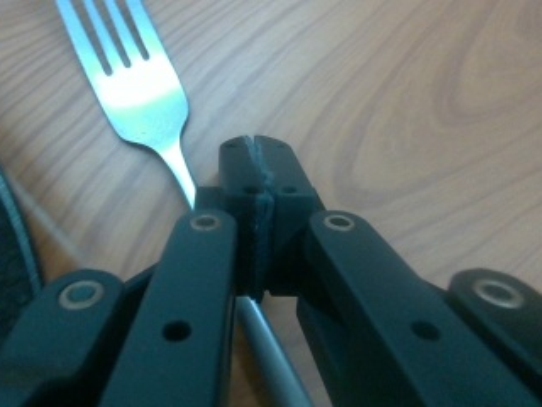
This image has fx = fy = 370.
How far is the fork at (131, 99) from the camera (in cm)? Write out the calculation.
Real span ≈ 2.4 cm
Endpoints: (104, 113), (177, 77)
Span in pixels = √((177 − 104)² + (113 − 77)²) = 81 px
Distance from the camera = focal length × real span / span in pixels = 370 × 2.4 / 81 = 11.0 cm
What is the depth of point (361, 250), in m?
0.07
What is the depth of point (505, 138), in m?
0.12
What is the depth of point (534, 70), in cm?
12.8
